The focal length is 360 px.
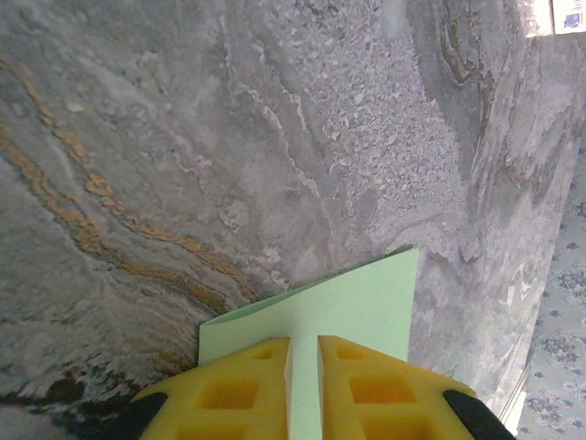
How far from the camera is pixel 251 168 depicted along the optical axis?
0.07 m

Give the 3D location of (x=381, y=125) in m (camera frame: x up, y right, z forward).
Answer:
(0.029, 0.025, 0.108)

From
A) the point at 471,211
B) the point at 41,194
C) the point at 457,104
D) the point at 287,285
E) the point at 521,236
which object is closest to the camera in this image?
the point at 41,194

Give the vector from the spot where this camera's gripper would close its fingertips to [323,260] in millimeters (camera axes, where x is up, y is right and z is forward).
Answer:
(24, 6, 8)

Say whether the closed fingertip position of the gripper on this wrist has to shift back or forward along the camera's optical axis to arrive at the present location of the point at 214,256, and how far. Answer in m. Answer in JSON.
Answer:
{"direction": "back", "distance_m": 0.020}

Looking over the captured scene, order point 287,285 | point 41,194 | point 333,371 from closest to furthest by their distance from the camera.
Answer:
point 41,194
point 333,371
point 287,285

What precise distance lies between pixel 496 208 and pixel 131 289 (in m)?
0.23

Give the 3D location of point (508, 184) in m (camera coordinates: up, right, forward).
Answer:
(0.024, 0.139, 0.235)

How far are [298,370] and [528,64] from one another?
0.714ft

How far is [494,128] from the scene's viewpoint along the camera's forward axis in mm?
188

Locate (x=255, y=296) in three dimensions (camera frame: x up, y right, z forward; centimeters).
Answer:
(-1.8, -1.0, 8.4)

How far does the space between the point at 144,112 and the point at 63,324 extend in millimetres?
35

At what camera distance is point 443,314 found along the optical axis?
0.630 feet

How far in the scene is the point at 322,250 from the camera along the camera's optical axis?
3.93 inches

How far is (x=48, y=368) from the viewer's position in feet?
0.18

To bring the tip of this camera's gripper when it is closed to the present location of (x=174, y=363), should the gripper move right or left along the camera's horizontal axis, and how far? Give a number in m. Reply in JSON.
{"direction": "left", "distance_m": 0.026}

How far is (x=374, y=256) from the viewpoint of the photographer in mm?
123

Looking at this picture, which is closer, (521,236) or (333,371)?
(333,371)

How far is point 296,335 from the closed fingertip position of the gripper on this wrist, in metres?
0.008

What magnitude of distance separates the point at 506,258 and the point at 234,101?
0.917 ft

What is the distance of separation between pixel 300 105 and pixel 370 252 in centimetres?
5.7

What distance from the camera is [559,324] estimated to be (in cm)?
57.8

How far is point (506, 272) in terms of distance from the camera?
29.0 centimetres

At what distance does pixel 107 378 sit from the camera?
0.06 meters

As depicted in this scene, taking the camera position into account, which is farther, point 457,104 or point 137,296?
point 457,104

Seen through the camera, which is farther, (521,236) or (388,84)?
(521,236)

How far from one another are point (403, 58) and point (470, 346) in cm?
22.0
